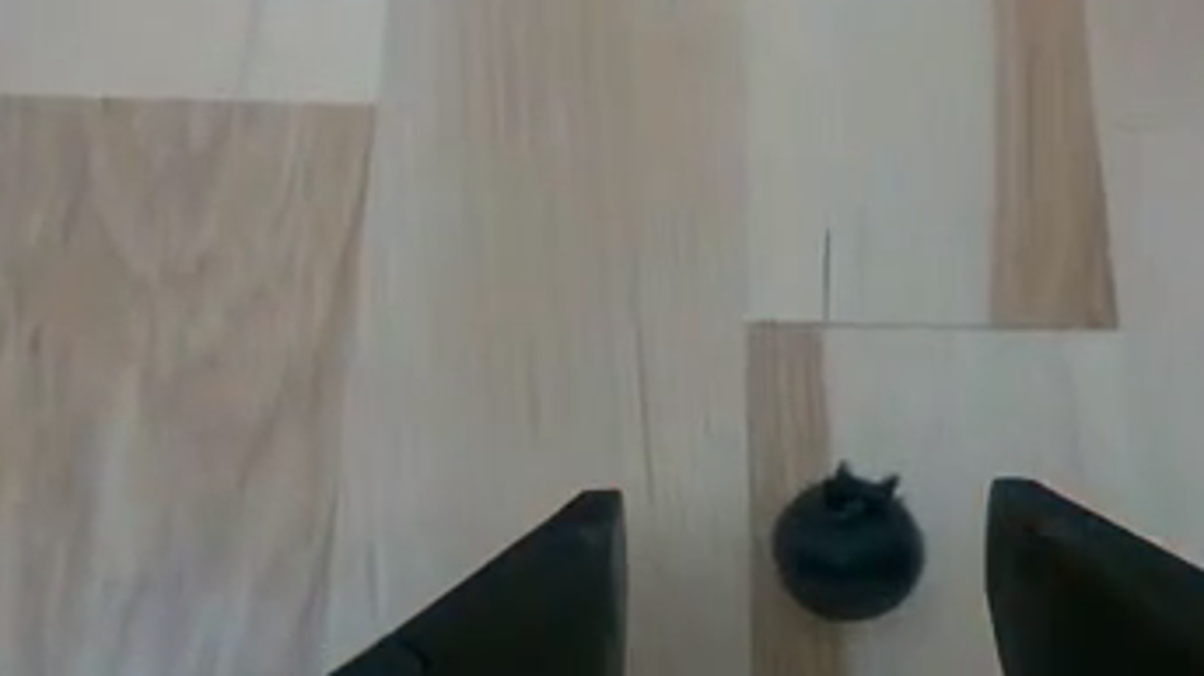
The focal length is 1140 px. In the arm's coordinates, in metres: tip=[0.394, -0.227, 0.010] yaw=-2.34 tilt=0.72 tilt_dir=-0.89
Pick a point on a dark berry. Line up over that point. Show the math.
Dark berry: pixel (845, 548)
Spot straight below the gripper: (791, 546)
Error right in the picture ~ 0.005 m
Error up in the picture ~ -0.001 m
Picture right, in the arm's axes = (cos(yaw), sin(yaw)) = (cos(-2.34), sin(-2.34)) = (-0.696, -0.718)
Picture up, in the arm's axes = (-sin(yaw), cos(yaw)) = (0.718, -0.696)
Move = error right * picture right + error up * picture up = 0.005 * (-0.696, -0.718) + (-0.001) * (0.718, -0.696) = (-0.004, -0.003) m
New position = tip + move = (0.394, -0.227) + (-0.004, -0.003) = (0.390, -0.230) m
Length of the move = sqrt((-0.004)**2 + (-0.003)**2) = 0.005 m
Lined up before the move (within 0.02 m)? 0.005 < 0.02, so yes
